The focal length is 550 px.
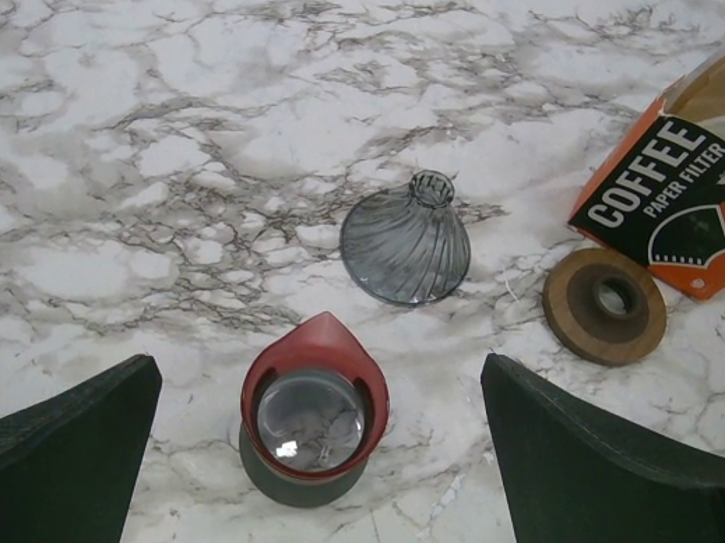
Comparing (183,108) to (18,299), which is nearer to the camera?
(18,299)

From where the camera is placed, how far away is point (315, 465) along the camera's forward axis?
27.3 cm

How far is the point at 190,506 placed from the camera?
1.150ft

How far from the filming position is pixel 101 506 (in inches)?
4.34

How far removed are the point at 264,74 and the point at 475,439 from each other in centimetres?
37.4

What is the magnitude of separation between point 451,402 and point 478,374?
0.103ft

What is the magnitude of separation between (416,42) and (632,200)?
0.267 meters

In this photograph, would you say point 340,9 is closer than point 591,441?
No

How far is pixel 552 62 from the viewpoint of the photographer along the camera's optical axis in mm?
579

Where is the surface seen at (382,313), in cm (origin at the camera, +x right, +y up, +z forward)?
(1.5, -3.3, 42.9)

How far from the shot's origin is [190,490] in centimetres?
35.4

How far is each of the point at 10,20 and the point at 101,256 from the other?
0.272 meters

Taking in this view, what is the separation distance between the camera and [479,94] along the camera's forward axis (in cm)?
54.4

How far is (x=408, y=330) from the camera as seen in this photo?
426 millimetres

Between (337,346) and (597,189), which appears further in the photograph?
(597,189)

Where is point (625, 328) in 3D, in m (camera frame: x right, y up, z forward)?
(0.208, -0.046, 0.436)

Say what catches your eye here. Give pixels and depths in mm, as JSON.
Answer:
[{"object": "red cup", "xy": [313, 419], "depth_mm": 288}, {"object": "bench", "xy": [62, 124], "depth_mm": 466}]

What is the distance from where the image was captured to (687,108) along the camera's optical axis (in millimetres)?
374
